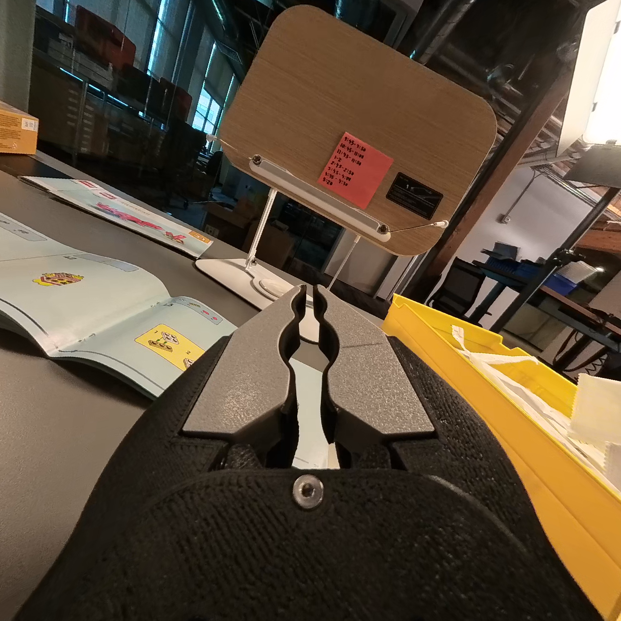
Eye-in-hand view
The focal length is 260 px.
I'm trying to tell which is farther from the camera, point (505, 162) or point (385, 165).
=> point (505, 162)
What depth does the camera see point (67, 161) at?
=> approx. 267 centimetres
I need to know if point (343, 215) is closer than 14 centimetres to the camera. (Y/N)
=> N
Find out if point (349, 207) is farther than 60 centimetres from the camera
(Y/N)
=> N
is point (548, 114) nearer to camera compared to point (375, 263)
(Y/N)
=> Y
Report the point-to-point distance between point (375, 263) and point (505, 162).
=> approx. 202 centimetres
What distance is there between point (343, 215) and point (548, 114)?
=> approx. 319 centimetres
